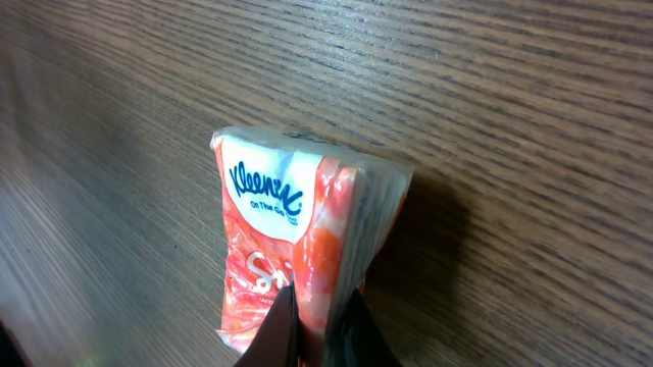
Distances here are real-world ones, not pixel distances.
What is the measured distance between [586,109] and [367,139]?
50mm

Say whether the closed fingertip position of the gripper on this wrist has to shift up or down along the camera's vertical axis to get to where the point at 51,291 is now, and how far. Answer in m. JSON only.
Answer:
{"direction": "down", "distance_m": 0.054}

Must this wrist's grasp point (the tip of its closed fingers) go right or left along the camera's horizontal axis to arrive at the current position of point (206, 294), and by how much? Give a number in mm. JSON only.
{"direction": "left", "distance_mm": 53}

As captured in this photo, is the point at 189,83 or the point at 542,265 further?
the point at 189,83

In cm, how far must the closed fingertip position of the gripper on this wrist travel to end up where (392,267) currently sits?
2.3

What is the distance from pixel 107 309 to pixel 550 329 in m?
0.24

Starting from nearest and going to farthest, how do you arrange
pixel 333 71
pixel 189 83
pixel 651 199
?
1. pixel 651 199
2. pixel 333 71
3. pixel 189 83

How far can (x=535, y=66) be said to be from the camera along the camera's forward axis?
72mm

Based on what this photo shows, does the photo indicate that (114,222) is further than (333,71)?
Yes

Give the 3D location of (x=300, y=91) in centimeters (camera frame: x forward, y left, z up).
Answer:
(10.6, 0.7, 2.9)

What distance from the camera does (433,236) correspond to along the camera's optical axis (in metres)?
0.09

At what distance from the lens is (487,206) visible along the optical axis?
82mm

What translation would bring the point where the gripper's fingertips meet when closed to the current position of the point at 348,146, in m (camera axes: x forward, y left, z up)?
(0.005, -0.008, 0.046)

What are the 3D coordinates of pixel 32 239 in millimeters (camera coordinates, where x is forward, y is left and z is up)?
(272, 242, -47)

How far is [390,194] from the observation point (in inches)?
3.13

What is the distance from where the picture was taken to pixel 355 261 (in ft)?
0.26

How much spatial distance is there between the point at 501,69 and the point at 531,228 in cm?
3.8

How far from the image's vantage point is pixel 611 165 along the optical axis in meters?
0.07

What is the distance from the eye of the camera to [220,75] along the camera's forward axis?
12.5 cm

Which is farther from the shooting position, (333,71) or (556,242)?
(333,71)

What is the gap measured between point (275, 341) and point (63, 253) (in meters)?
0.25

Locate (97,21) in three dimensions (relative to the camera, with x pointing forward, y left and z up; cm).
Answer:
(16.7, 11.5, 8.2)

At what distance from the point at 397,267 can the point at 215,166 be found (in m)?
0.08

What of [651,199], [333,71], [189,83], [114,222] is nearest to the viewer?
[651,199]

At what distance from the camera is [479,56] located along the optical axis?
78 millimetres

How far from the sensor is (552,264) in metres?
0.08

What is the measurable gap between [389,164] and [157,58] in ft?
0.39
